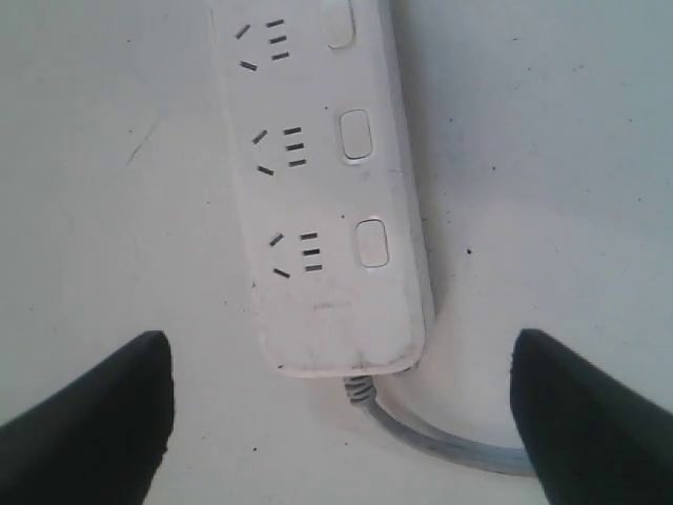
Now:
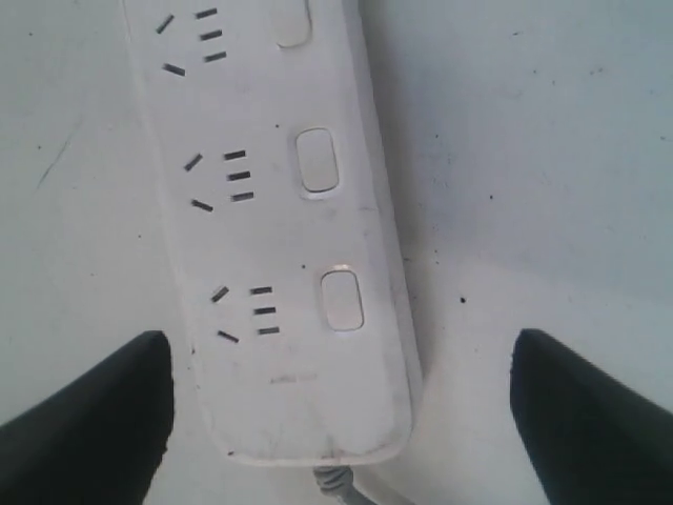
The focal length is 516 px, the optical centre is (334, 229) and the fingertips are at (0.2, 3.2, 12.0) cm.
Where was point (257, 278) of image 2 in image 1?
[305, 225]
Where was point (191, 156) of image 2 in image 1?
[258, 131]
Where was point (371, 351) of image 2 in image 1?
[394, 283]
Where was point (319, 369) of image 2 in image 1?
[352, 298]
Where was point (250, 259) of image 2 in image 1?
[301, 210]
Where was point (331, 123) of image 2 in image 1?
[368, 105]
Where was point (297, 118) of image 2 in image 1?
[341, 101]
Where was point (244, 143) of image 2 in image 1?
[299, 121]
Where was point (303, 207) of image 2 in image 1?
[344, 171]
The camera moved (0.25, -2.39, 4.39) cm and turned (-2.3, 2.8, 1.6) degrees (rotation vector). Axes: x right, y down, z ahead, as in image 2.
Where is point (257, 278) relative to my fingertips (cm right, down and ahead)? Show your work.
In image 1: (305, 225)
Lens distortion: small
Without the rotation = (305, 225) rotated by (2.3, -2.8, -1.6) degrees = (279, 205)
Disparity in y = 205 - 278 = -73 px
Pixels from centre = 205 - 229 = -24 px
Depth = (focal length · move down - pixels from centre · move ahead) / disparity = (516 · (-2.39) - (-24) · 4.39) / (-73) = (-1233.24 - (-105.36)) / (-73) = -1127.88 / (-73) = 15.5 cm
Right of the camera = (x - centre x) · depth / focal length = (257 - 334) · 15.5 / 516 = -2.3 cm
Down from the camera = (y - centre y) · depth / focal length = (278 - 229) · 15.5 / 516 = 1.5 cm
Offset = (right, down, depth) - fingertips = (-2.3, 1.5, 15.5) - (0.2, 3.2, 12.0) = (-2.5, -1.7, 3.5) cm
Would the fingertips close on that exact spot? no
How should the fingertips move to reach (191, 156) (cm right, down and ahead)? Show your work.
In image 1: (258, 131)
Lens distortion: small
Without the rotation = (258, 131) rotated by (2.3, -2.8, -1.6) degrees = (228, 111)
Disparity in y = 111 - 156 = -45 px
Pixels from centre = 111 - 229 = -118 px
Depth = (focal length · move down - pixels from centre · move ahead) / disparity = (516 · (-2.39) - (-118) · 4.39) / (-45) = (-1233.24 - (-518.02)) / (-45) = -715.22 / (-45) = 15.9 cm
Right of the camera = (x - centre x) · depth / focal length = (191 - 334) · 15.9 / 516 = -4.4 cm
Down from the camera = (y - centre y) · depth / focal length = (156 - 229) · 15.9 / 516 = -2.2 cm
Offset = (right, down, depth) - fingertips = (-4.4, -2.2, 15.9) - (0.2, 3.2, 12.0) = (-4.6, -5.4, 3.9) cm
Would the fingertips close on that exact spot? no
